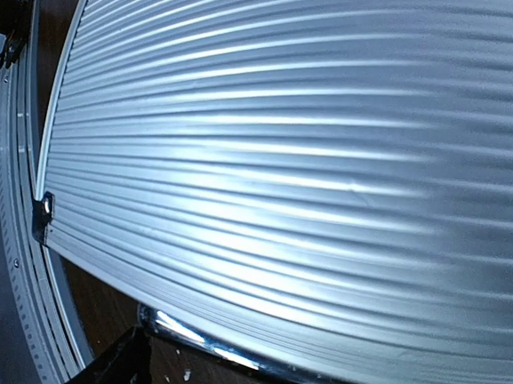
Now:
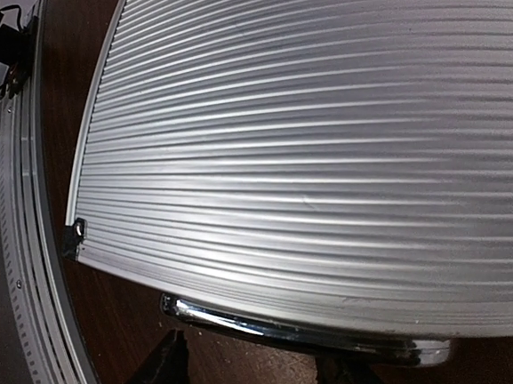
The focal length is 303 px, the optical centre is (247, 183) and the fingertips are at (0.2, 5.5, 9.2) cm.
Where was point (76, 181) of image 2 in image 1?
[46, 146]
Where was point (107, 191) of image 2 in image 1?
[77, 159]
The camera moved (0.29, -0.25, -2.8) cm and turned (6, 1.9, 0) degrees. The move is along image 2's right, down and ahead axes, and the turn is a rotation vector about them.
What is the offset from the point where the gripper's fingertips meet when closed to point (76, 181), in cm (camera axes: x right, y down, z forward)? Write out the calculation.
Match in image 1: (46, 146)
Lens distortion: too large to triangulate
Depth ≈ 11.8 cm
Right of the camera ≈ -7.5 cm
Down from the camera ≈ -0.1 cm
Offset = (right, down, depth) - fingertips = (-7.5, -0.1, 11.8) - (0.2, 5.5, 9.2) = (-7.7, -5.6, 2.6) cm
Between the fingers? no
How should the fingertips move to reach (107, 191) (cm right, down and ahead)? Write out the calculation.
Match in image 1: (77, 159)
Lens distortion: large, but it has little effect on this depth
Corrected for the turn = (77, 159) rotated by (-6, -1.9, 0) degrees = (64, 191)
Parallax in x = 64 - 107 = -43 px
Pixels from centre = 64 - 247 = -183 px
Depth = (focal length × move right - pixels from centre × move ahead) / parallax = (303 × 0.29 - (-183) × (-2.8)) / (-43) = (87.87 - 512.4) / (-43) = -424.53 / (-43) = 9.9 cm
Right of the camera ≈ -4.9 cm
Down from the camera ≈ 0.3 cm
Offset = (right, down, depth) - fingertips = (-4.9, 0.3, 9.9) - (0.2, 5.5, 9.2) = (-5.1, -5.2, 0.7) cm
Between the fingers? no
